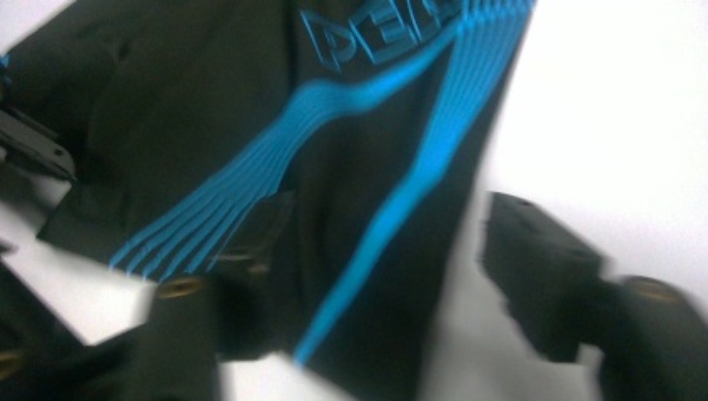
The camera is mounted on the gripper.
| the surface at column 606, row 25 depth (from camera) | 18.1 cm. |
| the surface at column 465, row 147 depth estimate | 16.5 cm. |
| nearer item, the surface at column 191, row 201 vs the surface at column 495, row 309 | The surface at column 495, row 309. |
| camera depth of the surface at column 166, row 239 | 17.3 cm. |
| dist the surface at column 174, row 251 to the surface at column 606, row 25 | 23.9 cm. |
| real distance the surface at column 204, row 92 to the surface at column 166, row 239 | 9.1 cm. |
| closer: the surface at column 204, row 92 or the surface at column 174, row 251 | The surface at column 174, row 251. |
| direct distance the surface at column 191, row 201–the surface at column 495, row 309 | 14.8 cm. |
